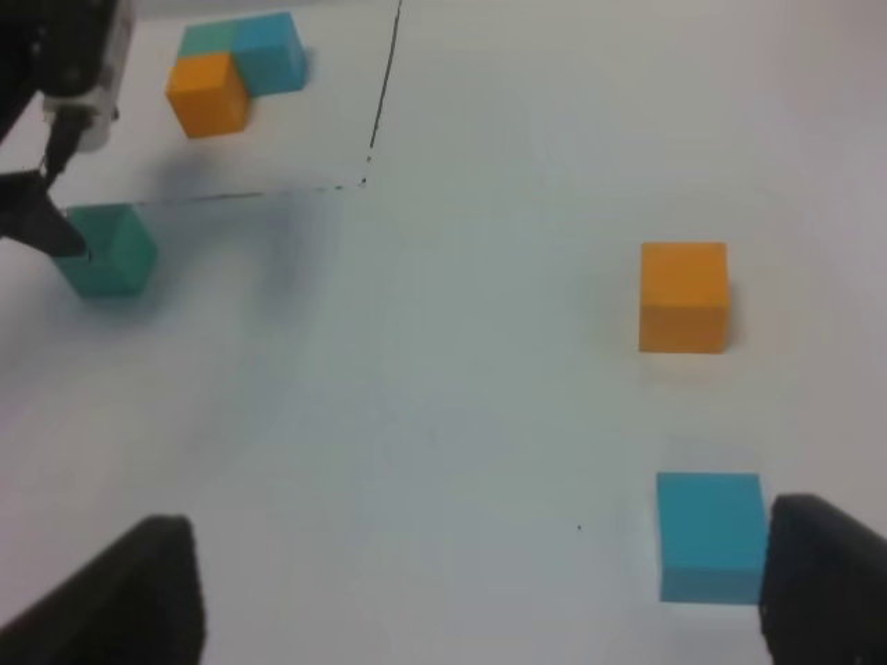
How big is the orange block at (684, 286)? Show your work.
Real span ~ 5.0 cm
Endpoints: (684, 244), (684, 352)
Apparent span = 352 - 244 = 108 px
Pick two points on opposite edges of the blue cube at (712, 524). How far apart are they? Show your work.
Real span ~ 4.9 cm
Endpoints: (712, 474), (712, 603)
Apparent span = 603 - 474 = 129 px
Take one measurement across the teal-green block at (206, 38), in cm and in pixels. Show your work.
Real span ~ 3.4 cm
Endpoints: (182, 41), (234, 35)
Apparent span = sqrt((234 - 182)**2 + (41 - 35)**2) = 52 px
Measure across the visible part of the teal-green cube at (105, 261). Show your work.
Real span ~ 4.8 cm
Endpoints: (103, 207), (107, 295)
Apparent span = sqrt((107 - 103)**2 + (295 - 207)**2) = 88 px
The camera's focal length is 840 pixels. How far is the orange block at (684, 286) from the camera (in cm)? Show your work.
Depth = focal length * real span / apparent span = 840 * 5.0 / 108 = 38.9 cm
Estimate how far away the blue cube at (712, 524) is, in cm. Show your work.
Depth = focal length * real span / apparent span = 840 * 4.9 / 129 = 31.9 cm
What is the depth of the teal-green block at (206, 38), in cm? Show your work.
Depth = focal length * real span / apparent span = 840 * 3.4 / 52 = 54.9 cm
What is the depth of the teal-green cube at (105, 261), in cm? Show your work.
Depth = focal length * real span / apparent span = 840 * 4.8 / 88 = 45.8 cm
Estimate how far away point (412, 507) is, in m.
0.37
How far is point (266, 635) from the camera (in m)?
0.34
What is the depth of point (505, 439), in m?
0.39
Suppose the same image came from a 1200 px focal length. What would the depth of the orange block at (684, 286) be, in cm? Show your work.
Depth = focal length * real span / apparent span = 1200 * 5.0 / 108 = 55.6 cm
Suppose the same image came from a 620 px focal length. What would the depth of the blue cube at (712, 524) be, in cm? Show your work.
Depth = focal length * real span / apparent span = 620 * 4.9 / 129 = 23.6 cm
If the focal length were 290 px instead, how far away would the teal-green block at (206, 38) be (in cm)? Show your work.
Depth = focal length * real span / apparent span = 290 * 3.4 / 52 = 19.0 cm
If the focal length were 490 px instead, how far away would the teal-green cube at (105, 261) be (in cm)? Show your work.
Depth = focal length * real span / apparent span = 490 * 4.8 / 88 = 26.7 cm
